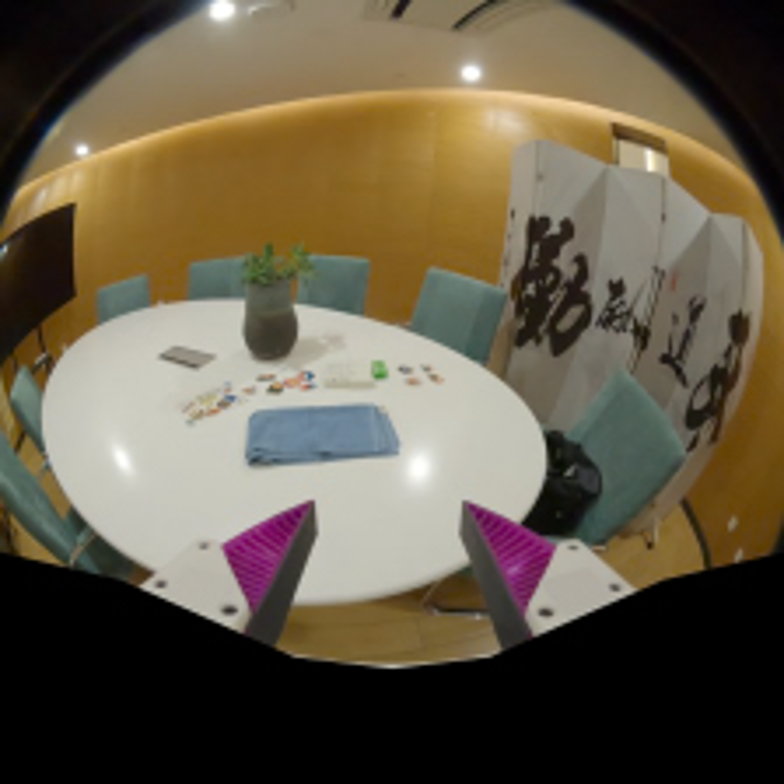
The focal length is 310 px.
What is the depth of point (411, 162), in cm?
229.5
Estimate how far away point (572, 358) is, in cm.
162.9
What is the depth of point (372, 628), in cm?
98.7
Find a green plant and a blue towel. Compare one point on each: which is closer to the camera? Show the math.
Green plant: pixel (264, 267), depth ≈ 84.5 cm
Blue towel: pixel (313, 435), depth ≈ 70.6 cm
Comparison: 70.6 < 84.5
Closer to the camera: blue towel
